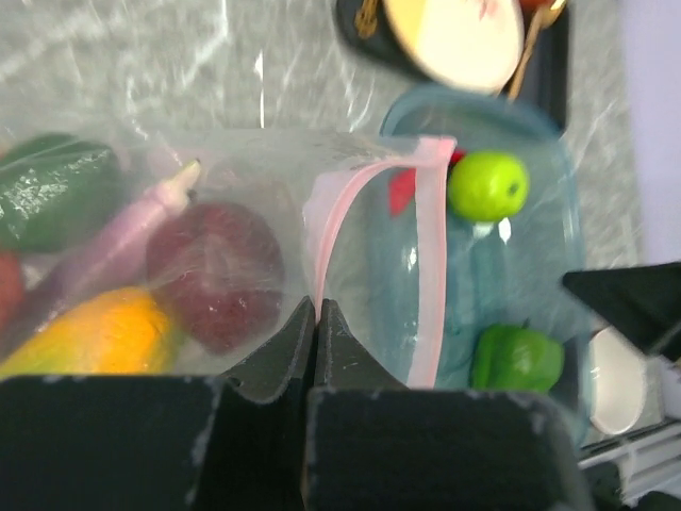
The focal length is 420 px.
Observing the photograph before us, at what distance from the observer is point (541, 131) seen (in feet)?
1.42

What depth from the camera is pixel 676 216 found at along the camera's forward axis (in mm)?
636

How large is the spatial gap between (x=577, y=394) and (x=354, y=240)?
294 mm

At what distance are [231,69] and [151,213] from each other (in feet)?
0.56

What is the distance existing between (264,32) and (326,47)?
0.06m

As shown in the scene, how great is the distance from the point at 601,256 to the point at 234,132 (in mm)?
525

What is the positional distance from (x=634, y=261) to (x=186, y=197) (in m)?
0.65

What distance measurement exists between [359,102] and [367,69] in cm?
4.1

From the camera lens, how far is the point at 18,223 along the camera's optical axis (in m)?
0.25

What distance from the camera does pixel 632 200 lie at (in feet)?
2.09

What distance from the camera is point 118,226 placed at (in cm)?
26.6

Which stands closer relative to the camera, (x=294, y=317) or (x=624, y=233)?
(x=294, y=317)

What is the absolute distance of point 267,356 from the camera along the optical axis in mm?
91

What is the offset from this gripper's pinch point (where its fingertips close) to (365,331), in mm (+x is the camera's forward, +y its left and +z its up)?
(253, -31, -53)

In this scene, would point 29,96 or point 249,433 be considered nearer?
point 249,433

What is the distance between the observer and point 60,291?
24.6 centimetres

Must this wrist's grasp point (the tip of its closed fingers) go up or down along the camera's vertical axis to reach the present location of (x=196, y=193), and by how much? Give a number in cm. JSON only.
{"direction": "up", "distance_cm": 6.5}

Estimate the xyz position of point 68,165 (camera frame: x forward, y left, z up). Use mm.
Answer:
(270, 177, 61)

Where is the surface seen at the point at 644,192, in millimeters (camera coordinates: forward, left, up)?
(667, -495, 107)

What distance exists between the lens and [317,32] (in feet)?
1.36

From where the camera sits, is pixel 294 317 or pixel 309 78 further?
pixel 309 78

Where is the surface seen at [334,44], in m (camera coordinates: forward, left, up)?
(0.421, 0.004, 0.218)

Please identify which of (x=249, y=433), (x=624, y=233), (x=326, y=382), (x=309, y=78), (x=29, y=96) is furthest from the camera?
(x=624, y=233)

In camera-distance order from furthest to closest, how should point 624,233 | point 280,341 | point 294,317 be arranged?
1. point 624,233
2. point 294,317
3. point 280,341

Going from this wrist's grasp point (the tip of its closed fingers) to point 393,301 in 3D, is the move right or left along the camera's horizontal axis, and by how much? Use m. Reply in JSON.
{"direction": "right", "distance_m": 0.059}

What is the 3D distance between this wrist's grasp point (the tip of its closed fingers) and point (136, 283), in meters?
0.16

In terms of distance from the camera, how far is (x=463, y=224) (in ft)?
1.55
